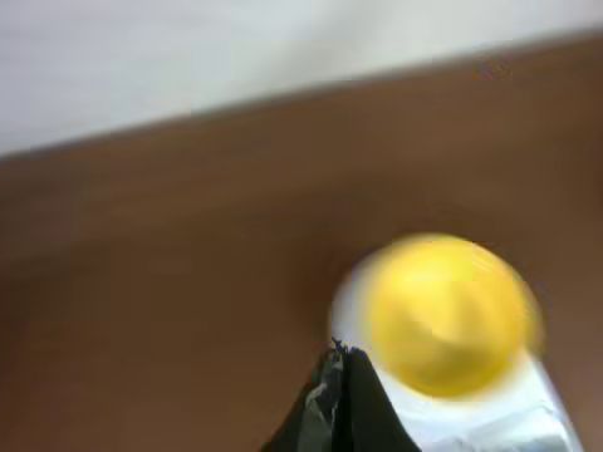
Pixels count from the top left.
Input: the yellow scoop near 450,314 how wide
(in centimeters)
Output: The yellow scoop near 450,314: about 12.1cm.
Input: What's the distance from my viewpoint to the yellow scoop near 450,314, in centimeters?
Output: 33.1cm from the camera.
